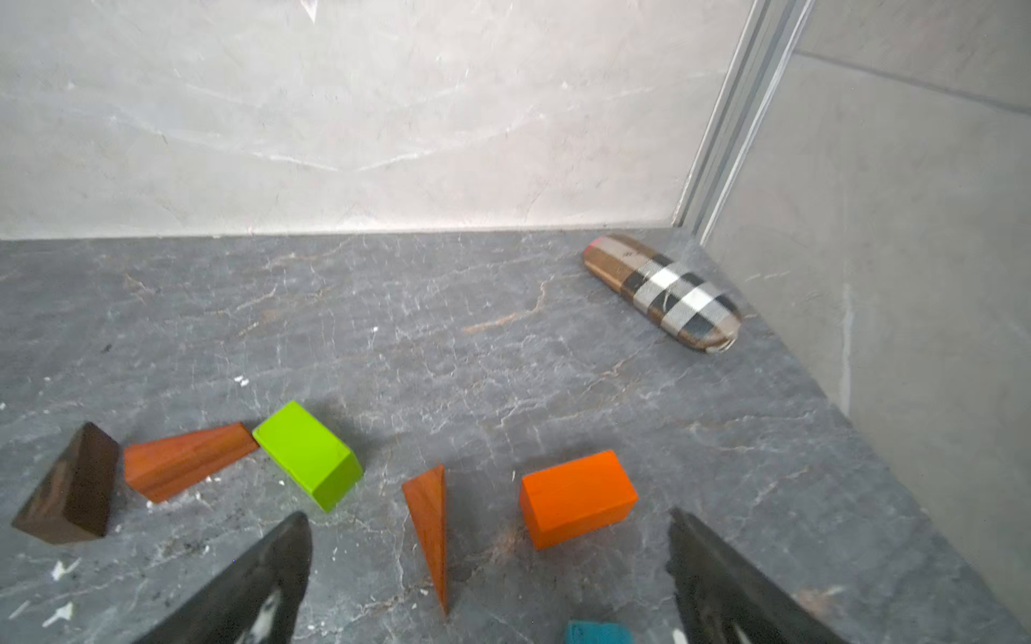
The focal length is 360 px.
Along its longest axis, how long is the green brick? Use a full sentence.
The length of the green brick is about 0.066 m.
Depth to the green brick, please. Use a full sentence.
The green brick is at a depth of 0.217 m.
